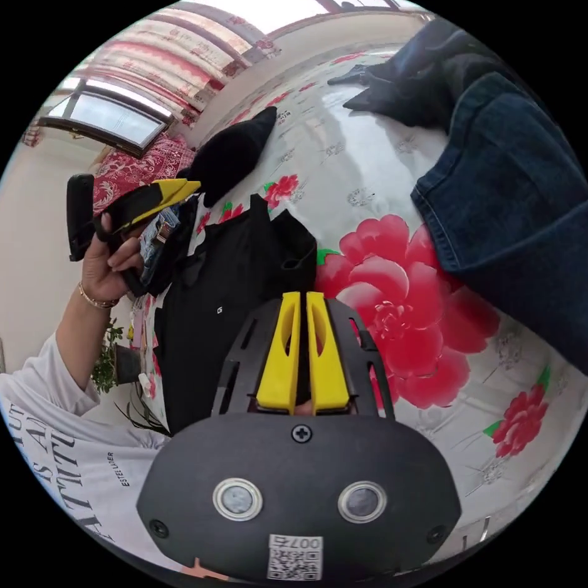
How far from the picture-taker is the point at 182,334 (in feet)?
1.53

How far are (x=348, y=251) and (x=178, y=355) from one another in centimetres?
54.7

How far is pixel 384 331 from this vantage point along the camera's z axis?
0.19m

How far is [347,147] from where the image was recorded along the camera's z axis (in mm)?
279

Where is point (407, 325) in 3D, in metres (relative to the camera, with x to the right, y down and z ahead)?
(0.127, 0.034, 0.173)

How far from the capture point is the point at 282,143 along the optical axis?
42.0 cm

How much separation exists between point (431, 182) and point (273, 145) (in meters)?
0.50

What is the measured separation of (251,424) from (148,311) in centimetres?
122.2

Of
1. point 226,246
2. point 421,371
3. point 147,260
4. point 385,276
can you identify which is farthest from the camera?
point 147,260

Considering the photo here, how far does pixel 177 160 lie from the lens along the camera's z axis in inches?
45.16

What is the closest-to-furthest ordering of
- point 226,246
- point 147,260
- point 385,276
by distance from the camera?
point 385,276
point 226,246
point 147,260

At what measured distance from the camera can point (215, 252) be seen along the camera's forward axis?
1.453ft

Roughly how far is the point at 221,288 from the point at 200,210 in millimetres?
488

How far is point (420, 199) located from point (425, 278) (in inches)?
4.00

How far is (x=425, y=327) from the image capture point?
16.1 cm

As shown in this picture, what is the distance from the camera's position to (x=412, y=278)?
7.06 inches

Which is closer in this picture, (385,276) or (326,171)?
(385,276)

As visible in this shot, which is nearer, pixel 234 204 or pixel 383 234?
pixel 383 234

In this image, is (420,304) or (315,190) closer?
(420,304)

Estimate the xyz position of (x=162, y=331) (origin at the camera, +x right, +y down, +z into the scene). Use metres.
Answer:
(-0.524, 0.147, 0.576)

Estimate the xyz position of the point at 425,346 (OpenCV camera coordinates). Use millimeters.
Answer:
(143, 56, 155)

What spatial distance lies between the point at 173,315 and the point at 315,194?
0.58 meters

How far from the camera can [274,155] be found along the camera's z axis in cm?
42.1
